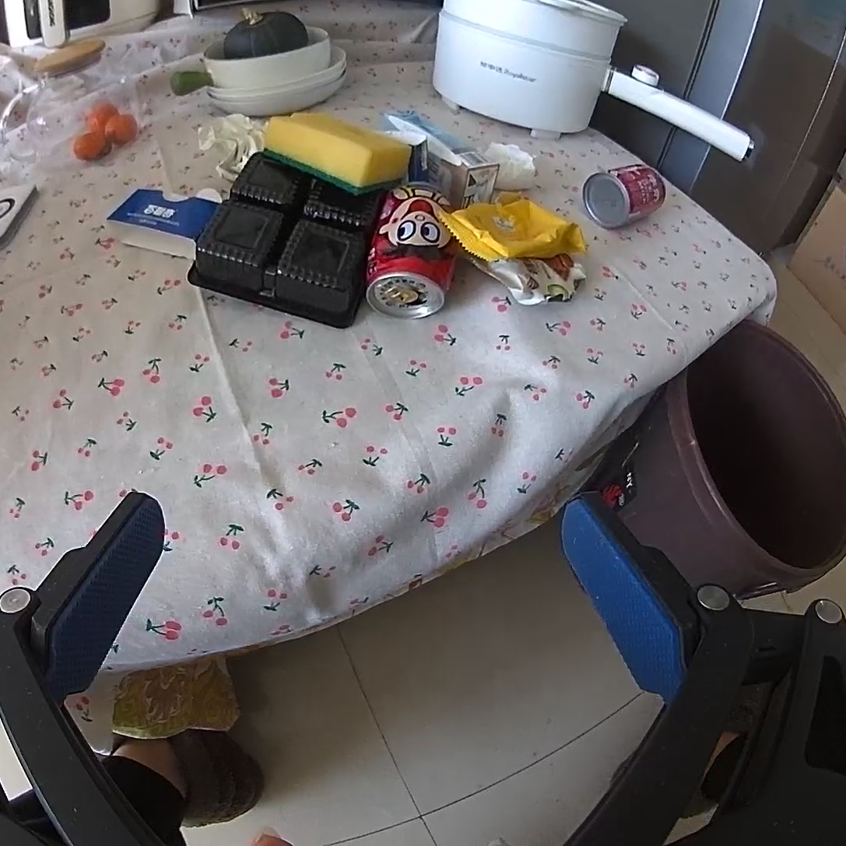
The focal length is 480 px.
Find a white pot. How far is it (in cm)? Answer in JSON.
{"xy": [525, 54], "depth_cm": 43.2}
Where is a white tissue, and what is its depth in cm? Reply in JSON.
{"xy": [231, 138], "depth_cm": 38.9}
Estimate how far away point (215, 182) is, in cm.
41.1
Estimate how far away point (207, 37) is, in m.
0.514
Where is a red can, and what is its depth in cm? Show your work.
Pixel: (408, 257)
Opposite edges: (371, 246), (453, 255)
Size in the image = √((453 − 371)² + (255 − 246)²) = 82 px
True size ≈ 5.3 cm
Depth = focal length × true size ÷ size in the image = 480 × 5.3 ÷ 82 = 31.0 cm
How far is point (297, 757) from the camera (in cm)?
35.9
